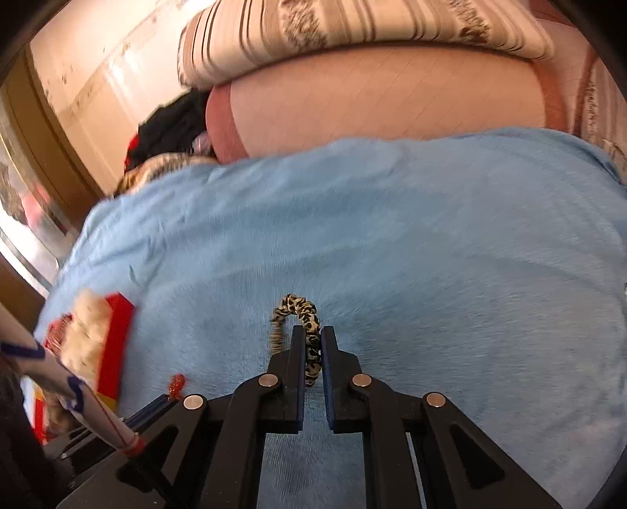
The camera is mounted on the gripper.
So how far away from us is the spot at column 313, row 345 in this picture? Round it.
about 5 inches
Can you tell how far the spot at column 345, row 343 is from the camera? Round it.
about 6 inches
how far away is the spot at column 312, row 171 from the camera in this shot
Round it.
about 12 inches
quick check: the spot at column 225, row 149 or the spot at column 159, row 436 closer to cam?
the spot at column 159, row 436
